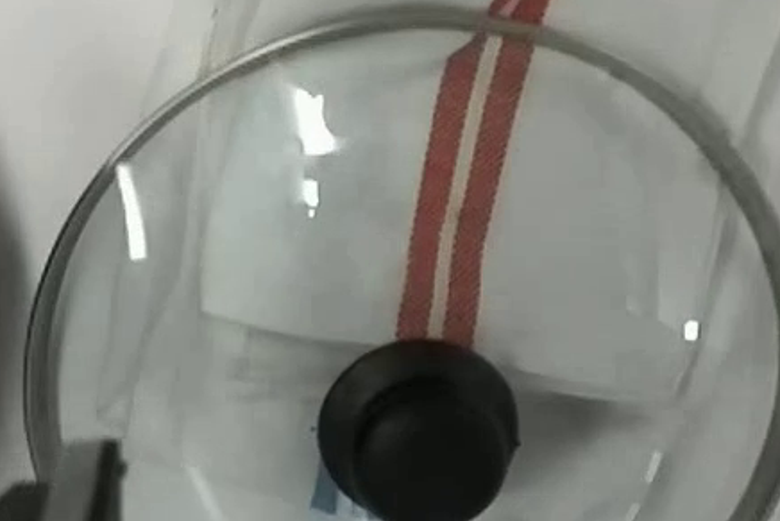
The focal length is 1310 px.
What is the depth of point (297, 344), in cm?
42.6
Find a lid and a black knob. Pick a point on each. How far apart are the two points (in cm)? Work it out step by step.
Lid: pixel (419, 308), depth ≈ 42.0 cm
Black knob: pixel (419, 416), depth ≈ 40.1 cm
Offset across the image ≈ 3.3 cm
Depth offset = 42.0 − 40.1 = 1.9 cm
Straight-line distance = √(offset across the image² + depth offset²) = √(3.3² + 1.9²) = 3.8 cm
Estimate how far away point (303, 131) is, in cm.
41.2
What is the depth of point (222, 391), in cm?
43.8
